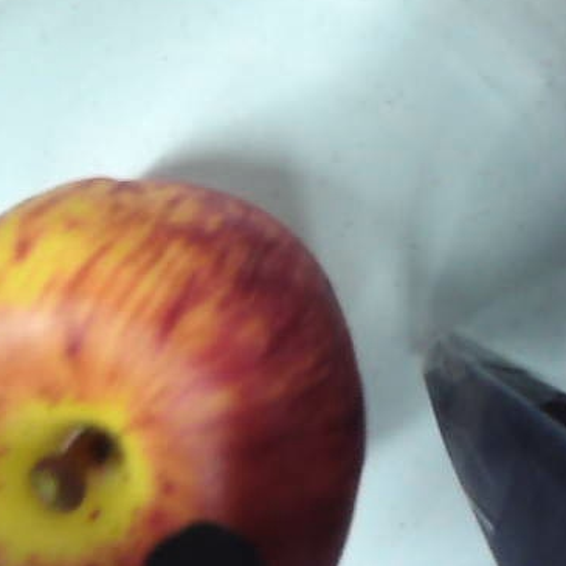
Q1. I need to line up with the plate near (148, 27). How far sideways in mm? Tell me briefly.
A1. 9 mm to the left, roughly.

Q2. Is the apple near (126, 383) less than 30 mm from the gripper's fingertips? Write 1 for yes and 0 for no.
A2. 0

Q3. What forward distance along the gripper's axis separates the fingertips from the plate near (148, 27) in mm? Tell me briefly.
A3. 30 mm from the fingertips.

